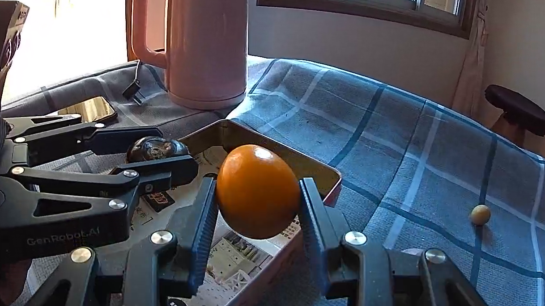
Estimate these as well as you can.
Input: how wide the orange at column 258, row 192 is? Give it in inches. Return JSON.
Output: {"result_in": 1.4}
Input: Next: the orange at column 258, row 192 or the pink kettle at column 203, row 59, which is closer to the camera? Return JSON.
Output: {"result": "orange"}
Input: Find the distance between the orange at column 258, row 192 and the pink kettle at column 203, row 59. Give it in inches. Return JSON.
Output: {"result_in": 13.1}
